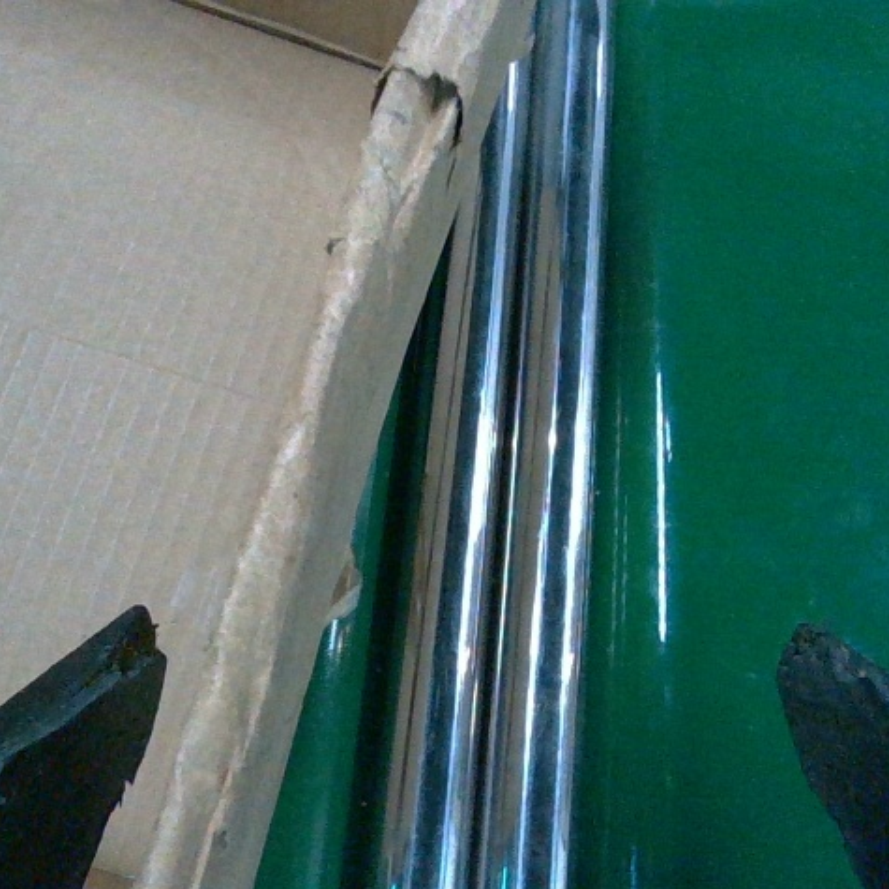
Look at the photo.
From the hand's current position, the shiny chrome rail at (528,470) is to the right.
From the viewpoint of this photo, the shiny chrome rail at (528,470) is 29 centimeters away.
